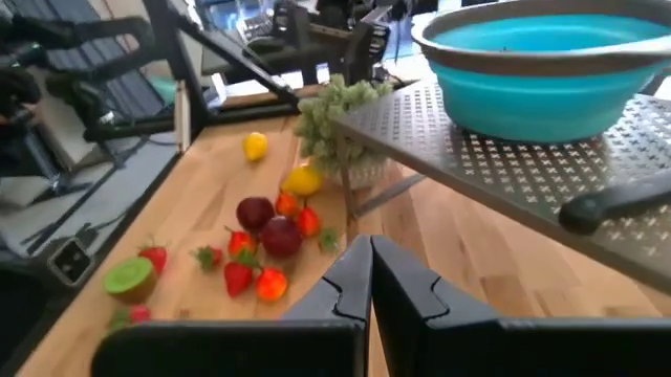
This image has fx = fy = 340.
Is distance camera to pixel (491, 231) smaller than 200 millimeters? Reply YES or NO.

NO

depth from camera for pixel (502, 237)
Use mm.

375 millimeters

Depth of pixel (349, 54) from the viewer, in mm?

517 millimeters

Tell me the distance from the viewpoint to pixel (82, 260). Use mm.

404 millimeters

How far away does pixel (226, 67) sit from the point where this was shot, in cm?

91.7 centimeters

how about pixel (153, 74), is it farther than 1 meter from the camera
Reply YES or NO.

YES

